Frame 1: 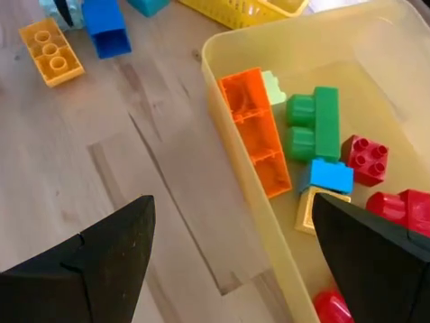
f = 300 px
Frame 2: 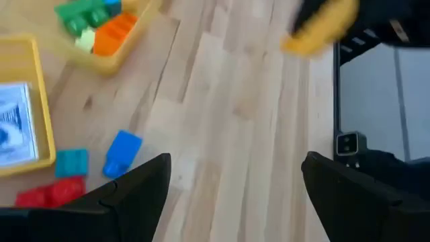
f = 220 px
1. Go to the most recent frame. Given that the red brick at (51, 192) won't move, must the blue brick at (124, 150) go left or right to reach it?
left
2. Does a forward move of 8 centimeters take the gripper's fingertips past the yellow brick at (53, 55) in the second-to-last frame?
no
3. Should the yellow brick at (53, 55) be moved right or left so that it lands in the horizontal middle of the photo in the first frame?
right
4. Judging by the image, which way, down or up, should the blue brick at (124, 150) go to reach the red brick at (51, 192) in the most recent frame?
down
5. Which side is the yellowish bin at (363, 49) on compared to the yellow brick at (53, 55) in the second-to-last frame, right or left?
right
